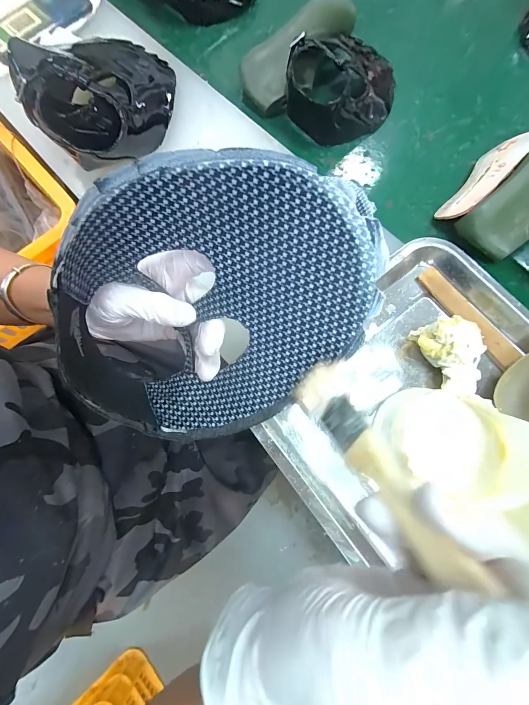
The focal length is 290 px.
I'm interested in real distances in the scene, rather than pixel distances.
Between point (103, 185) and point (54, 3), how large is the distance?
59.7 cm

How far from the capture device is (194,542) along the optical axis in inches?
14.38

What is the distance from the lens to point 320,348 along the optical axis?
0.179 metres

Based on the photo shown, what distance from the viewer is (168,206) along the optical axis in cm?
15.8

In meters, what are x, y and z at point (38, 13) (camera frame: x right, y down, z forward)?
(-0.344, -0.516, 0.439)

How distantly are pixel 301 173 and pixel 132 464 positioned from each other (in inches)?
12.58

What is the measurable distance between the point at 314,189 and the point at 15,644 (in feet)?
0.975

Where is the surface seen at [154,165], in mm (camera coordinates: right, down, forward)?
(-54, -92, 142)

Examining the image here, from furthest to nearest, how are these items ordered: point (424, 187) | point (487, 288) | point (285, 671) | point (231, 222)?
point (424, 187) > point (487, 288) > point (231, 222) > point (285, 671)

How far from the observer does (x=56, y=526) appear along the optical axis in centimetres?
20.1

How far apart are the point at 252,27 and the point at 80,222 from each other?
2.068 ft

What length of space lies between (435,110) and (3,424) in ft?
2.144

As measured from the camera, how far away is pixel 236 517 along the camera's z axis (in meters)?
0.404

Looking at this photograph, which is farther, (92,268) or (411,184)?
(411,184)

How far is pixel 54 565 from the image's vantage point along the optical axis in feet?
0.638

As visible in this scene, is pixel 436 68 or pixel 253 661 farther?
pixel 436 68

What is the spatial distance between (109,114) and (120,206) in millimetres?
291

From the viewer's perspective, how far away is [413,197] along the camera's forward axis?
40.5cm

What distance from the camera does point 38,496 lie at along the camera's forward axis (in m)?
0.197

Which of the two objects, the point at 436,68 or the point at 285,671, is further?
the point at 436,68

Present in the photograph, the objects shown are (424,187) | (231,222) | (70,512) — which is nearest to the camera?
(231,222)

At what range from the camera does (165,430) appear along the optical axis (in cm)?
19.8

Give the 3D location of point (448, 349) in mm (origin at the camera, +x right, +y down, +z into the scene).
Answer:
(170, -3, 268)
